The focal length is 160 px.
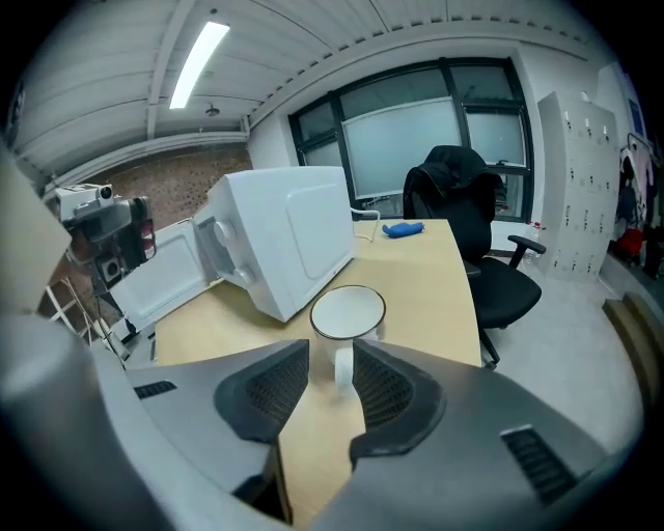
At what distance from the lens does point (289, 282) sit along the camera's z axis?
26.3 centimetres

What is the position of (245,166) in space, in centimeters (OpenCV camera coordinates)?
(-186.2, -216.7, 289.4)

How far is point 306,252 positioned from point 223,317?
26.5 cm

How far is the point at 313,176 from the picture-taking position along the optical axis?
285 millimetres

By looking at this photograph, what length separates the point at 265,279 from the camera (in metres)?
0.223

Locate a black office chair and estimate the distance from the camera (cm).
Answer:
(468, 207), 69.5 cm

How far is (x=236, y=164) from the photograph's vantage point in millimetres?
2715

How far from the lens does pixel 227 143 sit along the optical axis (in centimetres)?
244.4

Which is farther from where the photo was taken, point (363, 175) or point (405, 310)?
point (363, 175)

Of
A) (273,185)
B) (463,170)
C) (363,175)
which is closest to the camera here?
(273,185)

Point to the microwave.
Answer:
[285,239]

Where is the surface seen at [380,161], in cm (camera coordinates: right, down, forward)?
(77.6, -158.8, 209.8)

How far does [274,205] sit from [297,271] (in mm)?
116

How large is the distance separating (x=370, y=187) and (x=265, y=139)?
7.641ft

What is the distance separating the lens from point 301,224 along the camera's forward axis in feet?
0.892

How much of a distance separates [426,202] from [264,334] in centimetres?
92.4

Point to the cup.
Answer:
(349, 312)

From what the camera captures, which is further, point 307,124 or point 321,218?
point 307,124

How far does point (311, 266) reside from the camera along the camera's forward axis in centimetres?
30.5

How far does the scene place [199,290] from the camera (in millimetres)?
472
